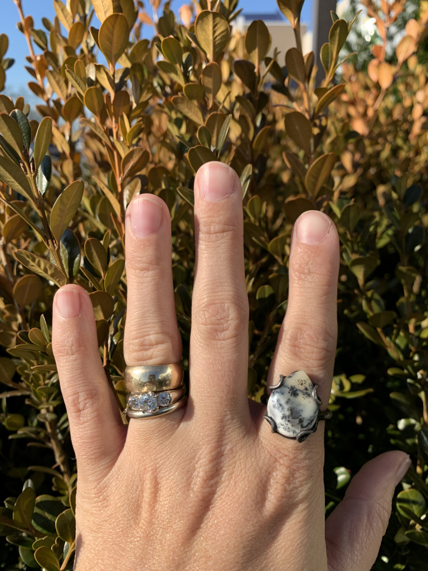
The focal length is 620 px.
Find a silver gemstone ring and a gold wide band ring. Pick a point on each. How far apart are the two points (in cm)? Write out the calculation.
Silver gemstone ring: pixel (295, 406), depth ≈ 21.1 cm
Gold wide band ring: pixel (153, 377), depth ≈ 21.2 cm
Offset across the image ≈ 4.9 cm
Depth offset = 21.2 - 21.1 = 0.1 cm
Total distance = √(offset across the image² + depth offset²) = √(4.9² + 0.1²) = 4.9 cm
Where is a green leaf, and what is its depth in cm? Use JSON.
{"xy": [66, 208], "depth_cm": 20.4}
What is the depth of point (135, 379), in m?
0.213
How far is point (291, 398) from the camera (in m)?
0.213
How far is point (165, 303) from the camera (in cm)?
21.4
